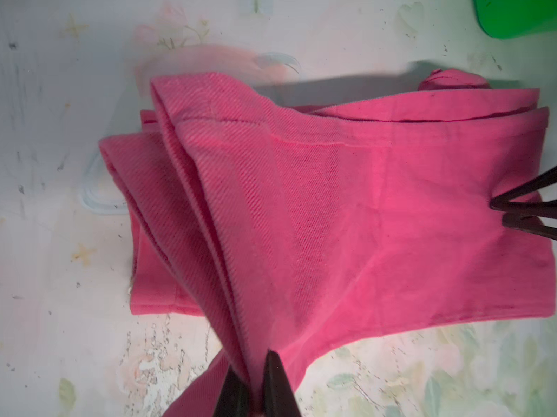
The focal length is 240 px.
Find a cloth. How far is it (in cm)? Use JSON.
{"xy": [332, 194], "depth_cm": 21.8}
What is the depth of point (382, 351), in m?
0.283
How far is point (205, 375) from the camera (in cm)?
10.9
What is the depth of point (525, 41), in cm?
31.2
